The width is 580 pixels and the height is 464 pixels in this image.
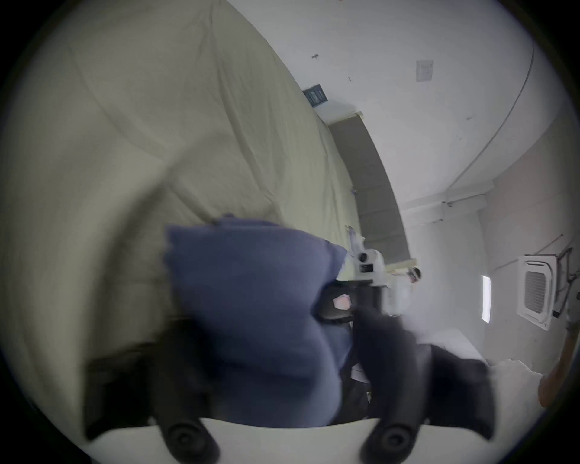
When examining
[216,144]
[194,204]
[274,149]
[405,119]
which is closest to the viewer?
[194,204]

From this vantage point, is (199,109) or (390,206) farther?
(390,206)

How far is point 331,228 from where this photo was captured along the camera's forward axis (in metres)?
0.438

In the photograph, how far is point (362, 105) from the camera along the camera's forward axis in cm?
108.6

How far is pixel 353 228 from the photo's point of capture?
2.700ft

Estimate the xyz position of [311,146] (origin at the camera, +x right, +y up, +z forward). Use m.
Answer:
(0.063, 0.256, 0.464)

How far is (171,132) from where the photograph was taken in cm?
9.1

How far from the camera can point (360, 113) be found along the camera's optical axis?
3.606 feet

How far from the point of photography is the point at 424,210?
312.5 cm

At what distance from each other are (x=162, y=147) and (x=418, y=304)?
426.8 centimetres

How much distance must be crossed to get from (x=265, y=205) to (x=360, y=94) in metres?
1.416

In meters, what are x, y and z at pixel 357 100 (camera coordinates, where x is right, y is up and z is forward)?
(0.535, 1.049, 1.027)

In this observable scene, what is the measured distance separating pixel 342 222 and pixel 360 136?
88.7cm

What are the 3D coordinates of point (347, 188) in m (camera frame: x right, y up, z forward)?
(0.324, 0.250, 0.912)

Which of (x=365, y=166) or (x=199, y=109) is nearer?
(x=199, y=109)

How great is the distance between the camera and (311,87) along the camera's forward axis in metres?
0.911

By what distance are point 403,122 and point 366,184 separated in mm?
1039

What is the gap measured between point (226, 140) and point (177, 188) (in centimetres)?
8.5

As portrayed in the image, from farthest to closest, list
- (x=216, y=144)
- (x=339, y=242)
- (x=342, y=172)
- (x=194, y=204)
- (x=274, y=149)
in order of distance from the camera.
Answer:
(x=342, y=172) → (x=339, y=242) → (x=274, y=149) → (x=216, y=144) → (x=194, y=204)

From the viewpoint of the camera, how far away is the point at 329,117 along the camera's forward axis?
1213 mm

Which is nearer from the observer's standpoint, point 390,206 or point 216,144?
point 216,144

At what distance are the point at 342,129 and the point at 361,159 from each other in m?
0.320

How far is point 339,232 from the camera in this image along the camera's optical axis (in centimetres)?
51.5
